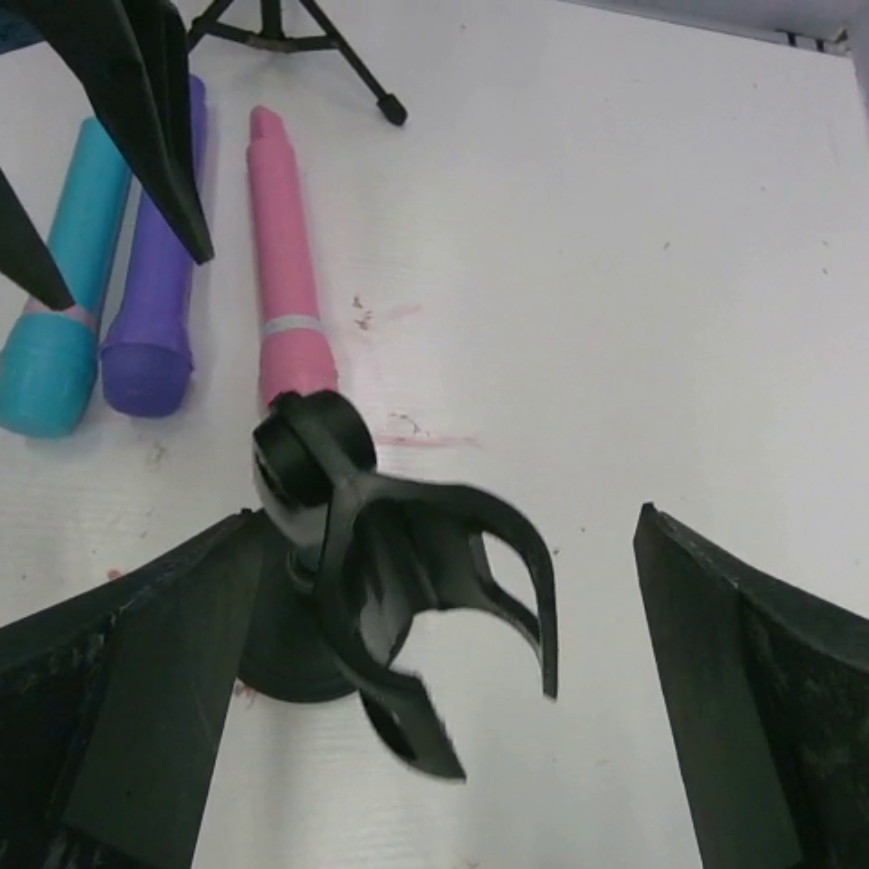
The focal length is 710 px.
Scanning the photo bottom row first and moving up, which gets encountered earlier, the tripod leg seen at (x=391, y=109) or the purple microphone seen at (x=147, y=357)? The purple microphone.
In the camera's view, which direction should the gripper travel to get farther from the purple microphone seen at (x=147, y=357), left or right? Right.
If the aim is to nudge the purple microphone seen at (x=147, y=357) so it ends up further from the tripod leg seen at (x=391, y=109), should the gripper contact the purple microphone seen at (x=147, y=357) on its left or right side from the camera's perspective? Right.
